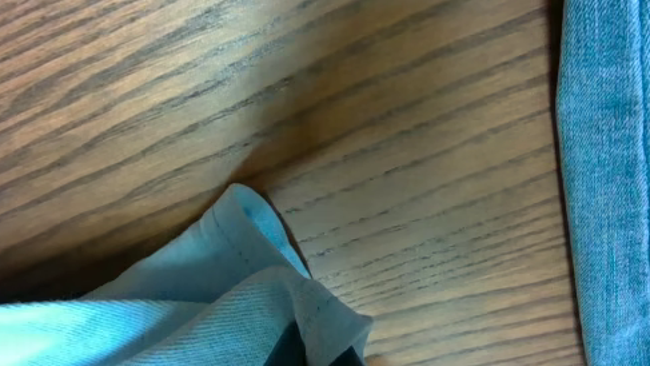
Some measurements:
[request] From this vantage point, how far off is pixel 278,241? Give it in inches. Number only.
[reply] 5.9
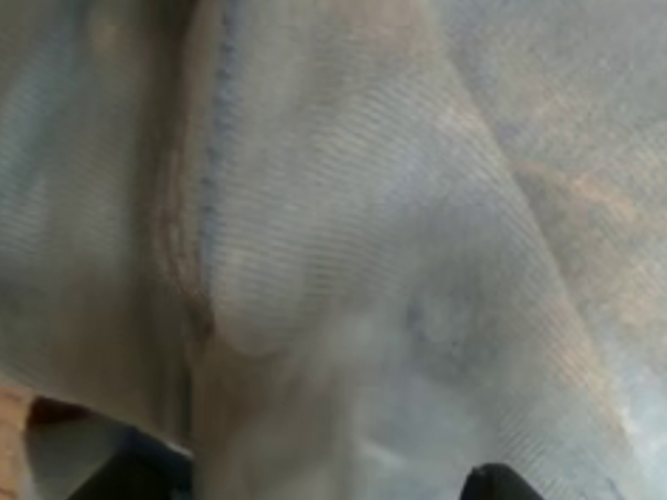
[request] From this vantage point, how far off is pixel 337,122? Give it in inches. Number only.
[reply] 4.5
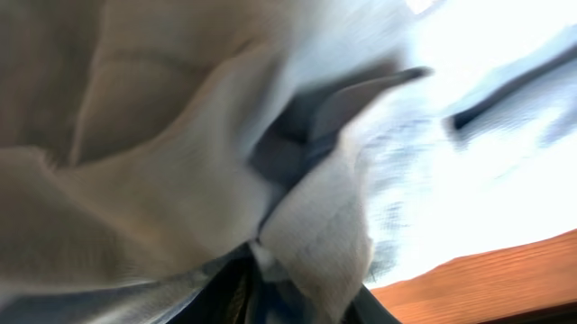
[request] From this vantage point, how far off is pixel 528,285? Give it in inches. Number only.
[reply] 9.2
